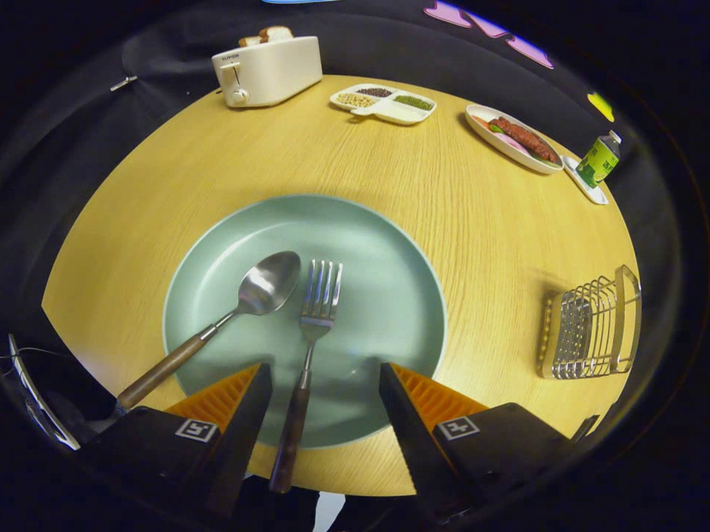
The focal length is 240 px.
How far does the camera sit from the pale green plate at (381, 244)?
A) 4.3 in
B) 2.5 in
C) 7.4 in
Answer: C
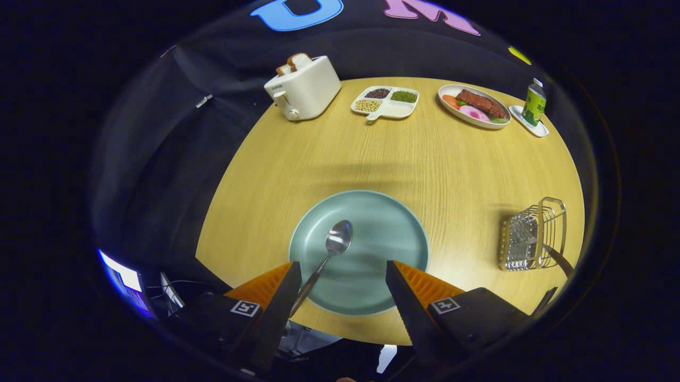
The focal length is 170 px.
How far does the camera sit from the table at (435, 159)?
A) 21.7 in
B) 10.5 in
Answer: B
